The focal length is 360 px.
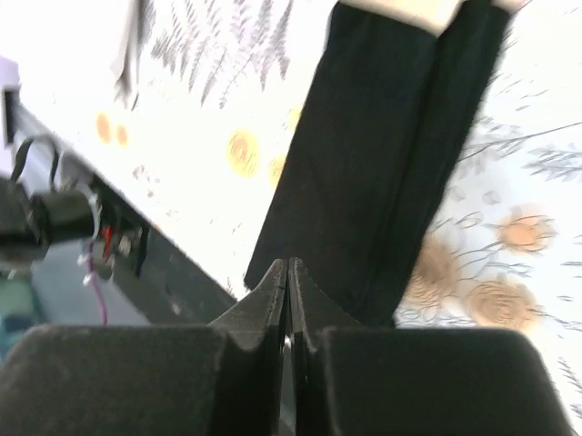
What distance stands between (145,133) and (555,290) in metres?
0.33

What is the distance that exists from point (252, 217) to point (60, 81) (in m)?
0.35

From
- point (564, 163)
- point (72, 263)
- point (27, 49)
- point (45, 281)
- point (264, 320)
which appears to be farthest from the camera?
point (45, 281)

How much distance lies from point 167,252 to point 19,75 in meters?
0.45

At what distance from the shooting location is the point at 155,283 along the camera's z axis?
37.7 cm

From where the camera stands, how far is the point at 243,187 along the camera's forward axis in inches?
10.48

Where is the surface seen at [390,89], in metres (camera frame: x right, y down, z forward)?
(0.049, -0.066, 0.177)

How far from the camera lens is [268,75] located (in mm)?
233

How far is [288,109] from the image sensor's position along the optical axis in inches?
8.96

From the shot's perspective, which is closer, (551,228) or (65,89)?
(551,228)

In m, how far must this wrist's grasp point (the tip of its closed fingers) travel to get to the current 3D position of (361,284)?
0.07

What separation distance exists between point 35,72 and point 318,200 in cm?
49.0

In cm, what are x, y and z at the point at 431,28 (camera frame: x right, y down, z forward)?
(6.3, -8.7, 15.9)

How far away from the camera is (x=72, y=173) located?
1.473ft

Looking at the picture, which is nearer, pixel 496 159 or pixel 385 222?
pixel 496 159

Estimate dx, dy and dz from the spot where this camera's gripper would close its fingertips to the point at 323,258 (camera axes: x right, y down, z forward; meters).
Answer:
(0.021, 0.003, 0.072)

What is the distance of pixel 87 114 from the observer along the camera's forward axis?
1.326 feet

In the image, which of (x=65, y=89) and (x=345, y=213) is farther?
(x=65, y=89)

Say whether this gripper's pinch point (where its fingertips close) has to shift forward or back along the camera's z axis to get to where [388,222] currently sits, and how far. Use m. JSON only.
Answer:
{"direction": "forward", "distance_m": 0.042}

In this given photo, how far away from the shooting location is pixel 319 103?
206 mm

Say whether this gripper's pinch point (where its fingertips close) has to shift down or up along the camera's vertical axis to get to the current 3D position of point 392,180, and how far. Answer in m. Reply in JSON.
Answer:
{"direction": "up", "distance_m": 0.041}

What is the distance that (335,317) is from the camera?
8.6cm

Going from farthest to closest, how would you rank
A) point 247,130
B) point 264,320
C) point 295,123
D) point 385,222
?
point 247,130
point 295,123
point 385,222
point 264,320

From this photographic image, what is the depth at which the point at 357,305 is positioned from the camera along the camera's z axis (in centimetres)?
21.0

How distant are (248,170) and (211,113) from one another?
5.7 cm

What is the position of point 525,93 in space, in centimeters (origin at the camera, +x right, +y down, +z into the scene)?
(9.9, -5.5, 15.0)

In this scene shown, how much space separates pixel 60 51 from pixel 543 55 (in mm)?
456
